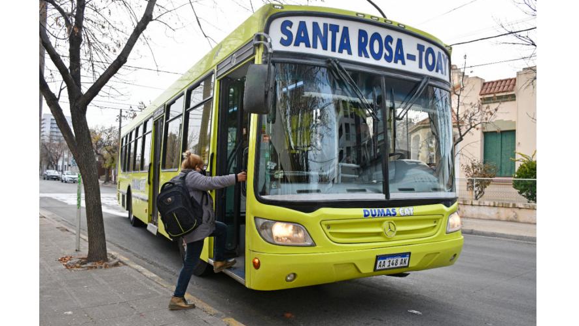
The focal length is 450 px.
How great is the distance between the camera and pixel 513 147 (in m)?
20.5

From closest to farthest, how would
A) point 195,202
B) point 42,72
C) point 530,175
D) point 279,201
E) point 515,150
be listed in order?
1. point 279,201
2. point 195,202
3. point 42,72
4. point 530,175
5. point 515,150

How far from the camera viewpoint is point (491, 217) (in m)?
15.6

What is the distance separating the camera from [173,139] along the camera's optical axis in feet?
24.9

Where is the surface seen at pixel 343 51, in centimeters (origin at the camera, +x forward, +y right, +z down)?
(454, 55, -114)

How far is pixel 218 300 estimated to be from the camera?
220 inches

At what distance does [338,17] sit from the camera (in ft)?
15.0

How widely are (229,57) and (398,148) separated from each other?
2.26m

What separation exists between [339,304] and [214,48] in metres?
3.72

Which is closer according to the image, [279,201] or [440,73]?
[279,201]

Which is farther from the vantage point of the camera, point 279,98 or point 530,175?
point 530,175

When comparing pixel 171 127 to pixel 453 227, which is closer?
pixel 453 227

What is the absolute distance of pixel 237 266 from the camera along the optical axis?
5.09m

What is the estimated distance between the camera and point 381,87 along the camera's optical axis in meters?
4.68

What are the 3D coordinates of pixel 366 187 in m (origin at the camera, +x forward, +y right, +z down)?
(4.49, 0.77, 0.25)

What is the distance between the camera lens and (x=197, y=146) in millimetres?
6299

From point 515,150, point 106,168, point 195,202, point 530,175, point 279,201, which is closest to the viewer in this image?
point 279,201

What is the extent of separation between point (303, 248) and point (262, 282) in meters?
0.51

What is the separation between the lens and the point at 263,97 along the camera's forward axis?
13.1 ft

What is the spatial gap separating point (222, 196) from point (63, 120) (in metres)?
3.37

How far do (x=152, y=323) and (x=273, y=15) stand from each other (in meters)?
3.28

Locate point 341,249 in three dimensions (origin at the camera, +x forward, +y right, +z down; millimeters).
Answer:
(4238, 491, 818)

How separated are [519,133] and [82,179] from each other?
1888 cm
